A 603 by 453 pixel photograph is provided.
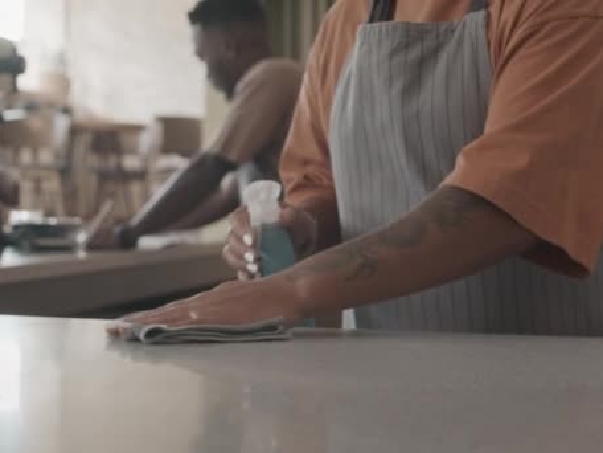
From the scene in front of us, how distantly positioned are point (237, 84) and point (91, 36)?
6.91m

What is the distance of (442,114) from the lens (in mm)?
1217

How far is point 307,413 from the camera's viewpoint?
55 centimetres

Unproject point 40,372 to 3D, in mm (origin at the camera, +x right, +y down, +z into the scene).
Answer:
(-176, 99, 682)

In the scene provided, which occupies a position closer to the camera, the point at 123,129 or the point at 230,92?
the point at 230,92

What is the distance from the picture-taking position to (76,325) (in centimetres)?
97

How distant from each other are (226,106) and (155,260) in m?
2.06

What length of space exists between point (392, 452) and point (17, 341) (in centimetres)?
47

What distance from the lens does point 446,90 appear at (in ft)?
3.99

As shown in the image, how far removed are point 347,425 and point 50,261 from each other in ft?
4.52

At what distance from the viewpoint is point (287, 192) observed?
1458 mm

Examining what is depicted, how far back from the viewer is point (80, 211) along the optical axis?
752cm

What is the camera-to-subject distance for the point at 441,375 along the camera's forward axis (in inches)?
27.0

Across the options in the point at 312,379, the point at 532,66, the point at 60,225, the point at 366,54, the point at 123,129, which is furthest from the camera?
the point at 123,129

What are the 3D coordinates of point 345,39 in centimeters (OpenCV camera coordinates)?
(6, -26, 140)

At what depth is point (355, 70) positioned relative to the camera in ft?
4.31

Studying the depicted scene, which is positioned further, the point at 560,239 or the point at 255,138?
the point at 255,138

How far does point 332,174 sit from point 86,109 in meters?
7.57

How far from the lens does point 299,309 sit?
3.06 ft

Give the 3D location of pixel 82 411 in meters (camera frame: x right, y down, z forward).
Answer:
(-0.12, 0.10, 0.55)

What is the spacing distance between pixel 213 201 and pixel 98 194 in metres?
5.34

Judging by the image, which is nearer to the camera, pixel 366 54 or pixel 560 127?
pixel 560 127

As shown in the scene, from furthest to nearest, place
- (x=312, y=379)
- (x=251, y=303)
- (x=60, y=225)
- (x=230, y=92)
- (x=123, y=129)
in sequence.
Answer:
(x=123, y=129), (x=230, y=92), (x=60, y=225), (x=251, y=303), (x=312, y=379)
